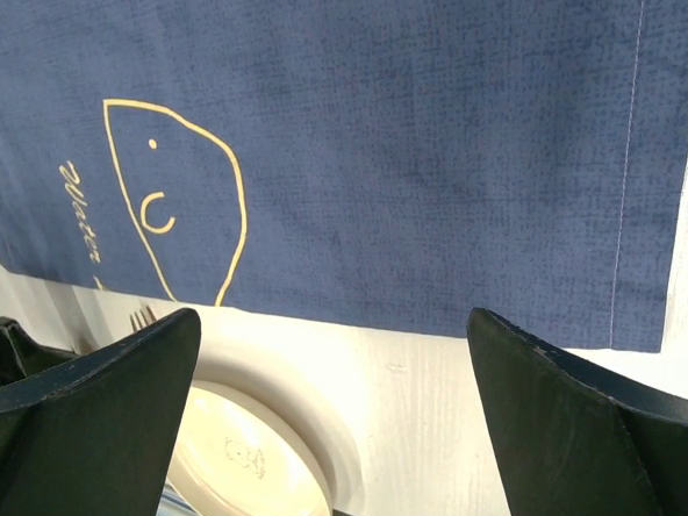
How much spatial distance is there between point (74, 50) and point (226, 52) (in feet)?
0.40

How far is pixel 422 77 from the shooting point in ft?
0.68

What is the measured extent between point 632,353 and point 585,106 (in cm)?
12.3

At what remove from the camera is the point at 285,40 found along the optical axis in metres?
0.23

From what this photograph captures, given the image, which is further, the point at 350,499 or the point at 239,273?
the point at 350,499

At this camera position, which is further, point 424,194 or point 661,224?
point 424,194

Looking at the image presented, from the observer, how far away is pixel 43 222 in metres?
0.39

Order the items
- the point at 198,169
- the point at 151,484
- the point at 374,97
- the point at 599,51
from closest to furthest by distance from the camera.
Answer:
1. the point at 151,484
2. the point at 599,51
3. the point at 374,97
4. the point at 198,169

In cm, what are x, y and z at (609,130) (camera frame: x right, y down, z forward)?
(10.8, -5.2, 18.3)

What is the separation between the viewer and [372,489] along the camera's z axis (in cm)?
36.2

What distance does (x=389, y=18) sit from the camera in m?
0.20

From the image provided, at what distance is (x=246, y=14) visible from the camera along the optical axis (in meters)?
0.23

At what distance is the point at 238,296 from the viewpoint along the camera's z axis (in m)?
0.32

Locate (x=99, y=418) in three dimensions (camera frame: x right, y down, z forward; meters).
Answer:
(-0.047, 0.031, 0.087)

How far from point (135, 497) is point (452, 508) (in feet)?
0.95

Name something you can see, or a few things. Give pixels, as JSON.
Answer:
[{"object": "fork", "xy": [144, 317]}]

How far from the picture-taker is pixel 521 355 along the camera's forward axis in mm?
107

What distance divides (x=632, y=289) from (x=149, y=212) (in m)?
0.30
